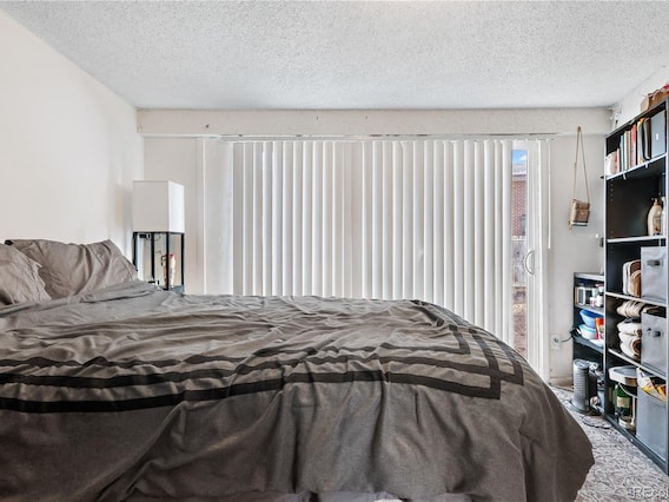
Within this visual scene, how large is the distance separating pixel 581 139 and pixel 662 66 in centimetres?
84

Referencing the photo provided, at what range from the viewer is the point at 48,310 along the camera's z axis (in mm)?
1623

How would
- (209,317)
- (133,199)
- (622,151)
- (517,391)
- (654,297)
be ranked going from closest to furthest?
(517,391) < (209,317) < (654,297) < (622,151) < (133,199)

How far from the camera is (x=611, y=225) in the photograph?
2.66 metres

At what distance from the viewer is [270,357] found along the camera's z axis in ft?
3.68

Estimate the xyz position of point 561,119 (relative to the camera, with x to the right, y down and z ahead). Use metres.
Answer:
(1.96, -1.13, 3.38)

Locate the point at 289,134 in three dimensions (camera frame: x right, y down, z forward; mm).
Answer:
(-406, -1037, 3480)

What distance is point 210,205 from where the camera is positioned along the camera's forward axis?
360 centimetres

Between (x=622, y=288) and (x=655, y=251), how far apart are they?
1.89ft

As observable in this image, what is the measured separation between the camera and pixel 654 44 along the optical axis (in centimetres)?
237

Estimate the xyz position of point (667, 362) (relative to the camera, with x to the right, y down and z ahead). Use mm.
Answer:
(1715, 574, 2018)

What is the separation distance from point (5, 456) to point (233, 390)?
1.92ft

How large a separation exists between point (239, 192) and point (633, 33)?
3006mm

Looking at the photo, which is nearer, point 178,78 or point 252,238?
point 178,78

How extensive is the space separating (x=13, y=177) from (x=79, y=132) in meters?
0.69

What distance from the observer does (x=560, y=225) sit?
347 cm

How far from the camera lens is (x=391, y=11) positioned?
2031 millimetres

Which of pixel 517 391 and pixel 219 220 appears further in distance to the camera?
pixel 219 220

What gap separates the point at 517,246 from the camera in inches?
140

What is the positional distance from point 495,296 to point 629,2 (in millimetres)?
2246

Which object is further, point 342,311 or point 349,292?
point 349,292

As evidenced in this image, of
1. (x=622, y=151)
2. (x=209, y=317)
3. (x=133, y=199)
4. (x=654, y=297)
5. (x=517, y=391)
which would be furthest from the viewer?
(x=133, y=199)

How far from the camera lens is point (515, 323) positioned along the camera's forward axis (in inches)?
140
